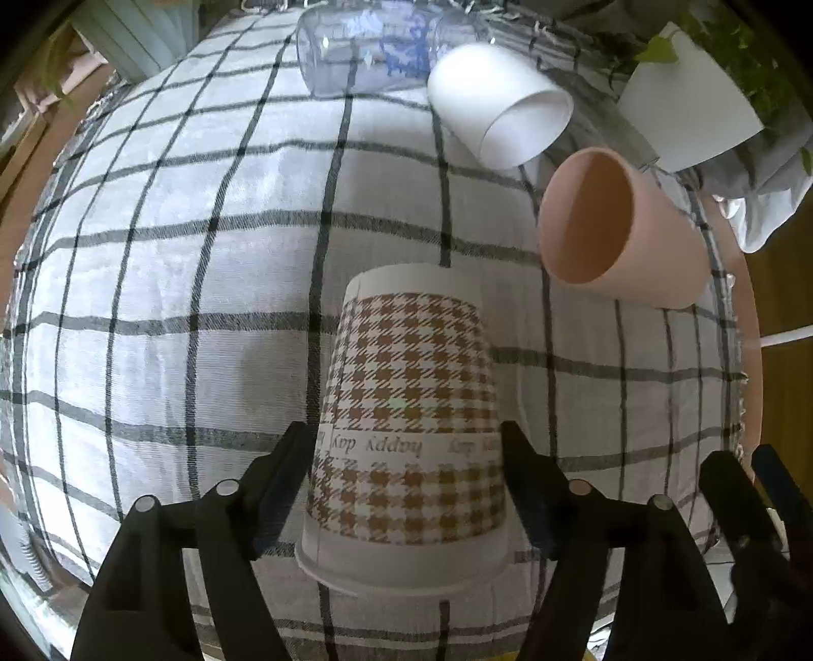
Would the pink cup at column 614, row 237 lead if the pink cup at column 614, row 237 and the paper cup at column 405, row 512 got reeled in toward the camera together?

no

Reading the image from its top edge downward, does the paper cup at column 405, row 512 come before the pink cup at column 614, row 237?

no

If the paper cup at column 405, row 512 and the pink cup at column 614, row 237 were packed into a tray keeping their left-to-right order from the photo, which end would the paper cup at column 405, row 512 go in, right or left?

left

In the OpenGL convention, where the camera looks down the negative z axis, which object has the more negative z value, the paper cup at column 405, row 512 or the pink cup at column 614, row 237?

the pink cup

